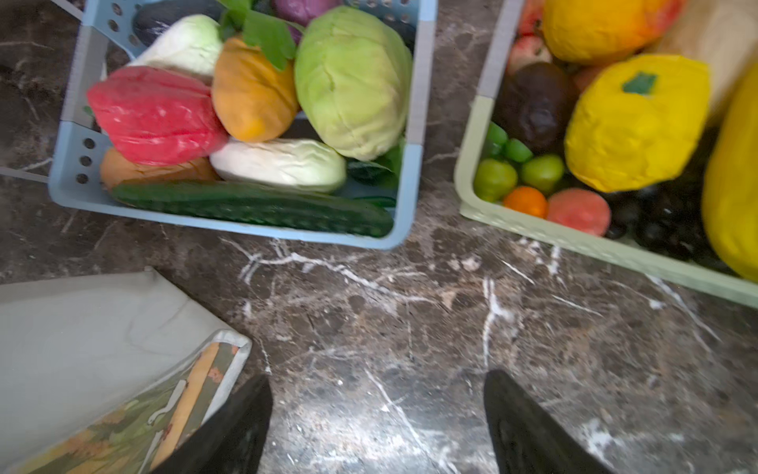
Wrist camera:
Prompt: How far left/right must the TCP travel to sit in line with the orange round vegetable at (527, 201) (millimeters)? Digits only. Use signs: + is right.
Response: +117

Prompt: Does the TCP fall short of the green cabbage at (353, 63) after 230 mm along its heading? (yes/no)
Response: no

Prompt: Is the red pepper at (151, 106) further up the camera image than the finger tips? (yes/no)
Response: yes

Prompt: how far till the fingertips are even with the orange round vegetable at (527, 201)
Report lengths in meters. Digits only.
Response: 0.131

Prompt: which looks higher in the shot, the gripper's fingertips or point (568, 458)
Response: the gripper's fingertips

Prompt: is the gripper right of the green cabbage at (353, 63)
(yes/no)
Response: yes

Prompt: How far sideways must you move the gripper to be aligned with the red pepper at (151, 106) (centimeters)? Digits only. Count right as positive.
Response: -15.4

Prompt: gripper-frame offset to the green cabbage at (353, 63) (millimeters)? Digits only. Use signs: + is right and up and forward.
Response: -14, +103, +139

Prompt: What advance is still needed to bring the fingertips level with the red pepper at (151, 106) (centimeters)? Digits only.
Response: 14.0

